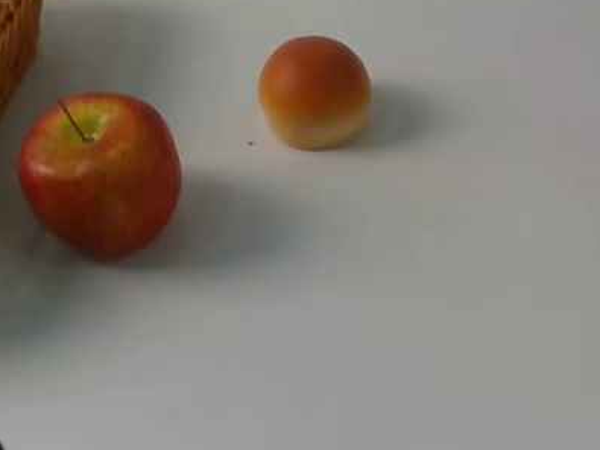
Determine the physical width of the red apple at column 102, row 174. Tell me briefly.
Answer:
Close to 8.3 cm.
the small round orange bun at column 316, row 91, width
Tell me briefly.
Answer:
roughly 6.6 cm
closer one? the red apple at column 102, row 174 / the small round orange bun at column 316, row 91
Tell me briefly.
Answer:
Should be the red apple.
